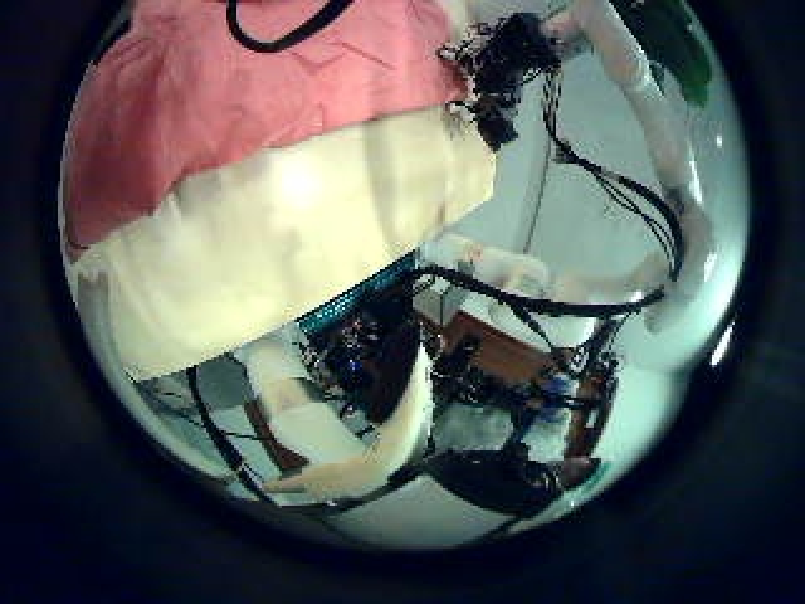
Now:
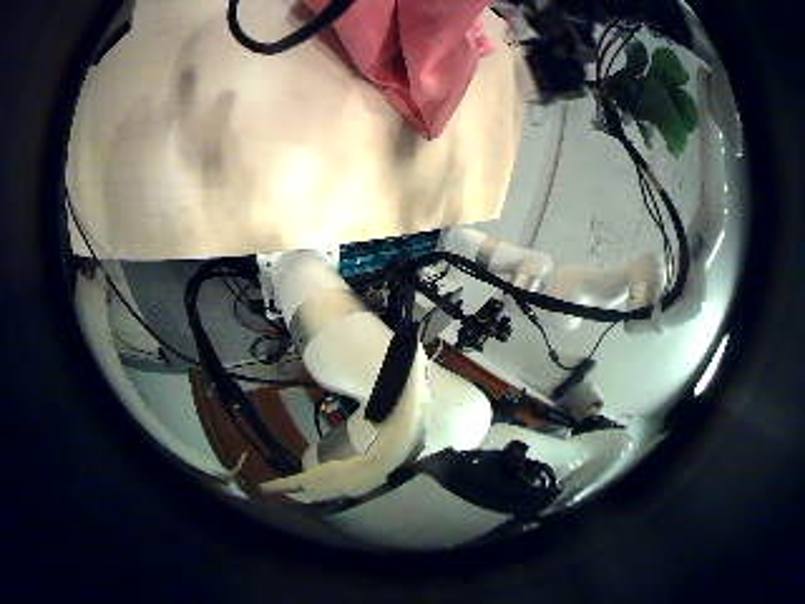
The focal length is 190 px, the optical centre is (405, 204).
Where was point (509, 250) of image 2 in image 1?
[494, 261]
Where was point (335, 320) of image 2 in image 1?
[276, 416]
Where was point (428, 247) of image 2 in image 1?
[405, 265]
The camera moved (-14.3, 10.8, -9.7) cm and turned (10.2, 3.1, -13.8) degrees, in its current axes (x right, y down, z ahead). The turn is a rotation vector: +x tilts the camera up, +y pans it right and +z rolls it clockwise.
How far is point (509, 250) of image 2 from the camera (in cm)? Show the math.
In image 1: (494, 261)
Lens distortion: too large to triangulate
Estimated depth ≈ 45.7 cm
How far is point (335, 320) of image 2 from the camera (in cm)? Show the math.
In image 1: (276, 416)
Lens distortion: too large to triangulate
Estimated depth ≈ 14.9 cm
